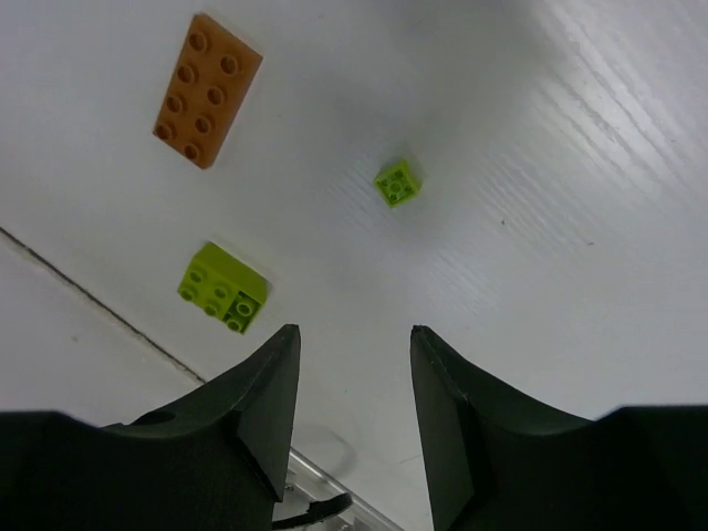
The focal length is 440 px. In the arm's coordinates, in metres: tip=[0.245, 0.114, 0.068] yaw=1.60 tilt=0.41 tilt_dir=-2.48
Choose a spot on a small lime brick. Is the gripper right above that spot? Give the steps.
Small lime brick: at (397, 183)
Where the gripper would land: (397, 230)
Gap right in the picture ≈ 0.001 m
Gap up in the picture ≈ 0.029 m
Picture right, in the arm's axes = (cos(yaw), sin(yaw)) = (cos(1.60), sin(1.60)) = (-0.029, 1.000)
Picture up, in the arm's axes = (-sin(yaw), cos(yaw)) = (-1.000, -0.029)
Move = gap right * picture right + gap up * picture up = 0.001 * (-0.029, 1.000) + 0.029 * (-1.000, -0.029) = (-0.029, 0.000) m
Target = tip + move = (0.245, 0.114) + (-0.029, 0.000) = (0.216, 0.114) m
Length of the move = sqrt((-0.029)^2 + 0.000^2) = 0.029 m
Lined up (within 0.02 m)? 0.029 >= 0.02, so no
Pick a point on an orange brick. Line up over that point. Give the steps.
Orange brick: at (207, 90)
Where the gripper would land: (397, 230)
Gap right in the picture ≈ -0.087 m
Gap up in the picture ≈ 0.066 m
Picture right, in the arm's axes = (cos(yaw), sin(yaw)) = (cos(1.60), sin(1.60)) = (-0.029, 1.000)
Picture up, in the arm's axes = (-sin(yaw), cos(yaw)) = (-1.000, -0.029)
Move = gap right * picture right + gap up * picture up = -0.087 * (-0.029, 1.000) + 0.066 * (-1.000, -0.029) = (-0.063, -0.089) m
Target = tip + move = (0.245, 0.114) + (-0.063, -0.089) = (0.182, 0.025) m
Length of the move = sqrt((-0.063)^2 + (-0.089)^2) = 0.109 m
Lined up before the move (within 0.02 m)? 0.109 >= 0.02, so no
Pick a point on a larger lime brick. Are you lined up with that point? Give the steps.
Larger lime brick: at (222, 288)
Where the gripper would land: (397, 230)
Gap right in the picture ≈ -0.093 m
Gap up in the picture ≈ -0.036 m
Picture right, in the arm's axes = (cos(yaw), sin(yaw)) = (cos(1.60), sin(1.60)) = (-0.029, 1.000)
Picture up, in the arm's axes = (-sin(yaw), cos(yaw)) = (-1.000, -0.029)
Move = gap right * picture right + gap up * picture up = -0.093 * (-0.029, 1.000) + (-0.036) * (-1.000, -0.029) = (0.039, -0.092) m
Target = tip + move = (0.245, 0.114) + (0.039, -0.092) = (0.284, 0.022) m
Length of the move = sqrt(0.039^2 + (-0.092)^2) = 0.100 m
Lined up (within 0.02 m)? 0.100 >= 0.02, so no
